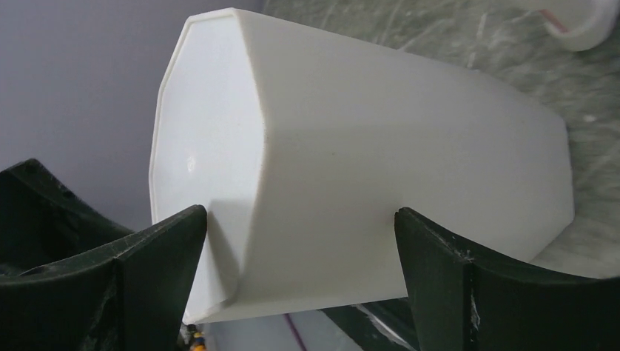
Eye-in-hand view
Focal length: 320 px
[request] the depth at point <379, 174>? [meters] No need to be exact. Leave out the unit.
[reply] 0.14
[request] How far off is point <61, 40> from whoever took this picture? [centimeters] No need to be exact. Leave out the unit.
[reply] 53
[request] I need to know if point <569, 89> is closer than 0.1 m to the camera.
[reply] No
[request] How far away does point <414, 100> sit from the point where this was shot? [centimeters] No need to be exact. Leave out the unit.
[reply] 16
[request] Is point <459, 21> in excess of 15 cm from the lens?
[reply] Yes
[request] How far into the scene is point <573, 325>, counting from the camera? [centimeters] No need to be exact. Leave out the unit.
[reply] 5
